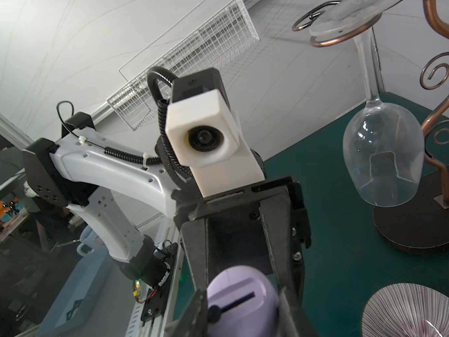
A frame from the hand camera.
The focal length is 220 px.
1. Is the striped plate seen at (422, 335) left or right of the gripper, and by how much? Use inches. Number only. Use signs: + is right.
+8.6
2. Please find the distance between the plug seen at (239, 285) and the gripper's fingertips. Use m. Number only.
0.006
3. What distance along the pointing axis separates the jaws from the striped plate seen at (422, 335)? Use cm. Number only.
9.7
